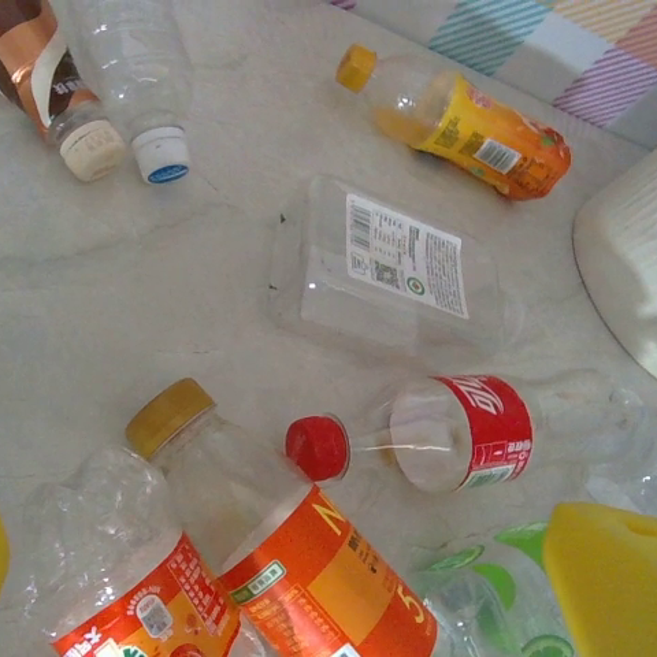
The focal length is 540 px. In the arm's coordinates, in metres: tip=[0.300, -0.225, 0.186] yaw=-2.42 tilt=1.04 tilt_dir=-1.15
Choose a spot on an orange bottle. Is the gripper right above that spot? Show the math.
Orange bottle: at (434, 112)
Going straight down, the gripper lands at: (125, 580)
Gap right in the image ≈ 0.193 m
Gap up in the image ≈ 0.328 m
Image right, in the arm's axes = (cos(yaw), sin(yaw)) = (cos(-2.42), sin(-2.42)) = (-0.751, -0.661)
Image up, in the arm's axes = (-sin(yaw), cos(yaw)) = (0.661, -0.751)
Move = gap right × image right + gap up × image up = 0.193 × (-0.751, -0.661) + 0.328 × (0.661, -0.751) = (0.072, -0.374) m
Target = tip + move = (0.300, -0.225) + (0.072, -0.374) = (0.372, -0.599) m
Length of the move = √(0.072² + (-0.374)²) = 0.381 m
Lined up (within 0.02 m)? 0.381 ≥ 0.02, so no
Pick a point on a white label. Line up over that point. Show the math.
White label: at (409, 259)
Going straight down, the gripper lands at: (125, 580)
Gap right in the image ≈ 0.144 m
Gap up in the image ≈ 0.176 m
Image right, in the arm's axes = (cos(yaw), sin(yaw)) = (cos(-2.42), sin(-2.42)) = (-0.751, -0.661)
Image up, in the arm's axes = (-sin(yaw), cos(yaw)) = (0.661, -0.751)
Move = gap right × image right + gap up × image up = 0.144 × (-0.751, -0.661) + 0.176 × (0.661, -0.751) = (0.008, -0.227) m
Target = tip + move = (0.300, -0.225) + (0.008, -0.227) = (0.308, -0.452) m
Length of the move = √(0.008² + (-0.227)²) = 0.227 m
Lined up before moving (within 0.02 m)? 0.227 ≥ 0.02, so no
